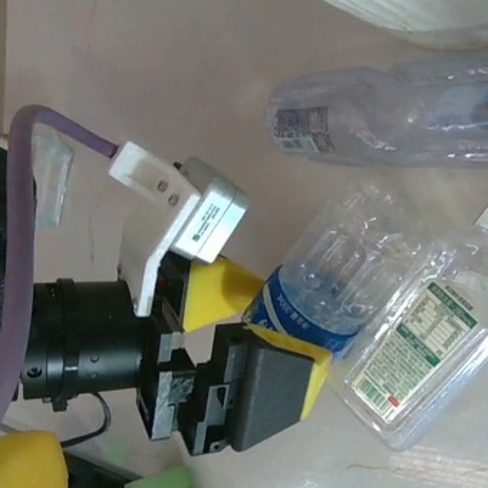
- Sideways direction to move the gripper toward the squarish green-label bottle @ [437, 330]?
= right
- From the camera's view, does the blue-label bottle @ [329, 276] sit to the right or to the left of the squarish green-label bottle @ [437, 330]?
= left
